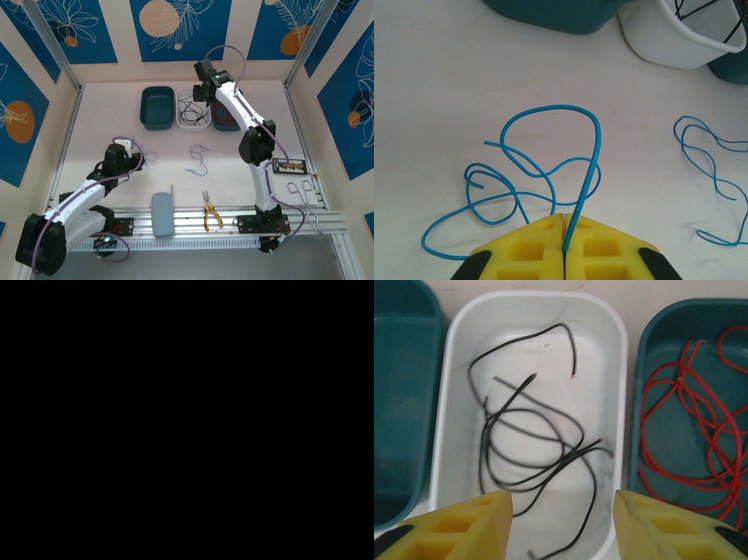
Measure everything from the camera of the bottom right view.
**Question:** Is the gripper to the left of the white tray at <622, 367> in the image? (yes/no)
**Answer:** Yes

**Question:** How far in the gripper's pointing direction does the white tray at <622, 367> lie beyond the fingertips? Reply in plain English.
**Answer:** Counting only the direction the gripper points, the white tray at <622, 367> is ahead of the jaw tips by 5.0 in.

